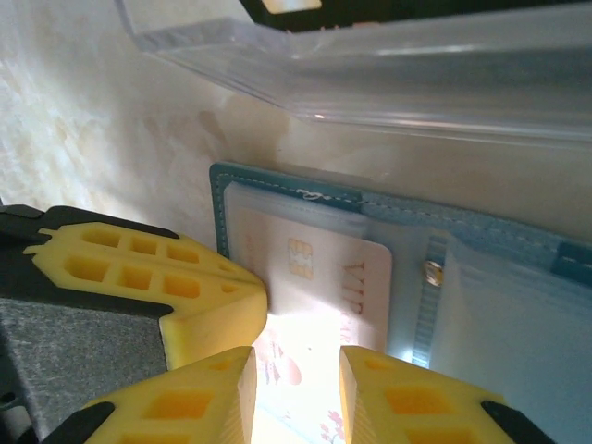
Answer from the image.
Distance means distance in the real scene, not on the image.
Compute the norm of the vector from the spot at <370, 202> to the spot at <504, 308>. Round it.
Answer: Estimated: 4 cm.
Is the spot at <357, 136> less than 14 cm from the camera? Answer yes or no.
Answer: yes
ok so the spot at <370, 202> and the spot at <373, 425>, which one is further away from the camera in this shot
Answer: The spot at <370, 202> is more distant.
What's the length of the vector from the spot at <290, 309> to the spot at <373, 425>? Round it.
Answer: roughly 6 cm
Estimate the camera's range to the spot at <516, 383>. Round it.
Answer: Roughly 8 cm from the viewpoint.
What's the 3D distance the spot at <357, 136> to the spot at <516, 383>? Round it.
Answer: Estimated: 7 cm.
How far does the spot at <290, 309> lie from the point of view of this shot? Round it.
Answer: It's roughly 11 cm from the lens.
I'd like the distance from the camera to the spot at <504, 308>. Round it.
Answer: It's 7 cm away.
